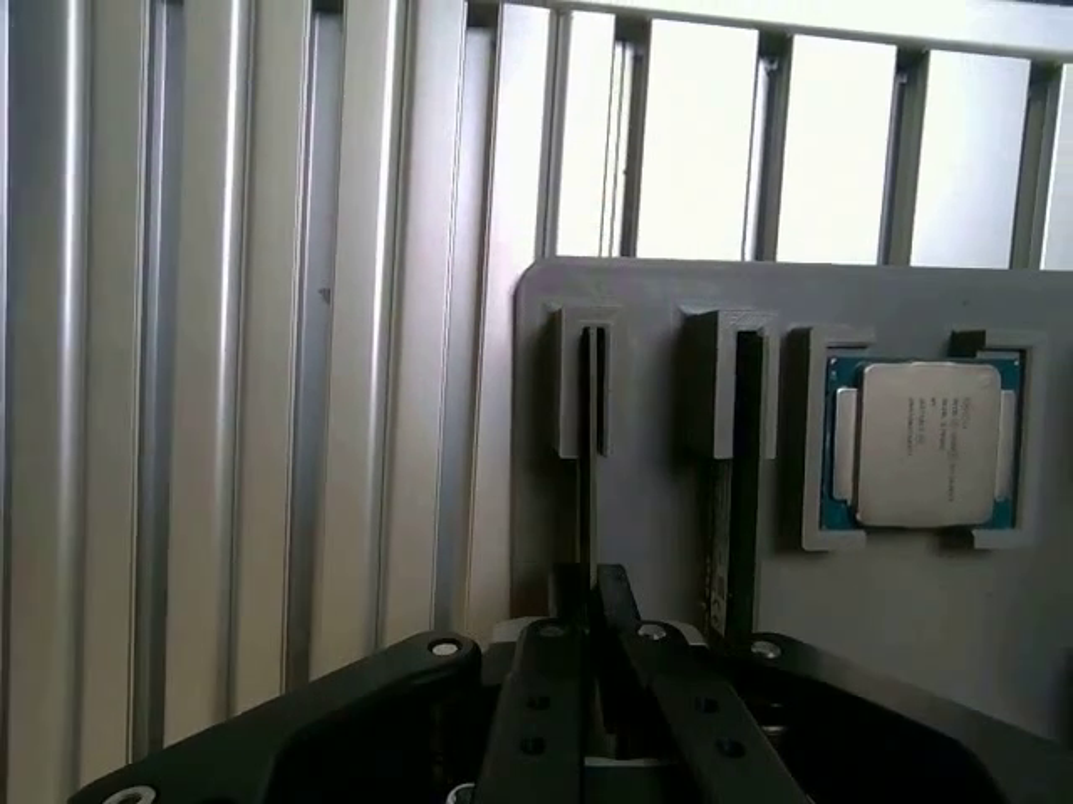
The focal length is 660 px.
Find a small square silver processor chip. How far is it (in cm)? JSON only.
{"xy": [922, 438], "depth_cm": 16.6}
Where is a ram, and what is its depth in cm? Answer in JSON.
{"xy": [585, 486], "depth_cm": 15.8}
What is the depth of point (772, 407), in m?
0.15
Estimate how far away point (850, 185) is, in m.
0.18
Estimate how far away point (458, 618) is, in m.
0.18
